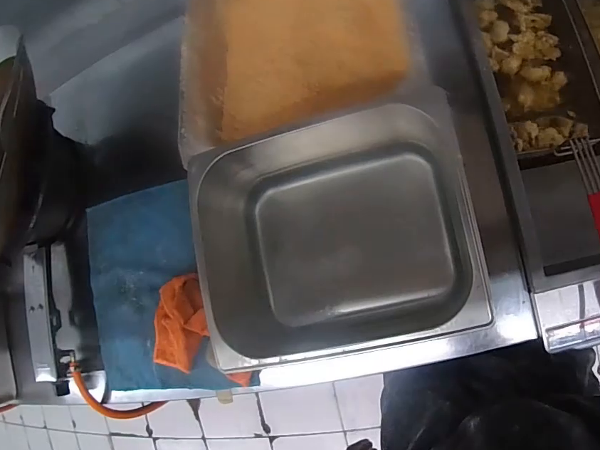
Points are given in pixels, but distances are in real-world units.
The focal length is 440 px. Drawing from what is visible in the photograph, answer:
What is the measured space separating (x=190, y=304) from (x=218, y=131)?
24.9 cm

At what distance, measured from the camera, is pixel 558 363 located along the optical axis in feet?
1.401

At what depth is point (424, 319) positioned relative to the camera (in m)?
0.540

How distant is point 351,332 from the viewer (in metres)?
0.565

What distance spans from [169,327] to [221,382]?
0.125 m

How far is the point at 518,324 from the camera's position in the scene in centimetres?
51.0

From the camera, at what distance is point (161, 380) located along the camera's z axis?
685mm

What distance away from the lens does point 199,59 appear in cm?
61.8

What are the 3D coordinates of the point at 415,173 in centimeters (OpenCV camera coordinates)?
(15.0, -6.8, 55.4)

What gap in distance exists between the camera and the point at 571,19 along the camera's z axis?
0.549 metres

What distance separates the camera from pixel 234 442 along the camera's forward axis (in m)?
1.544

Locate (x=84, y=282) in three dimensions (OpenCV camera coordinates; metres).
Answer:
(-0.443, 0.107, 0.795)

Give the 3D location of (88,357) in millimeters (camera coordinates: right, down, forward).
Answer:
(-446, 250, 779)

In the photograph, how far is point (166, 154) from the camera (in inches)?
31.86
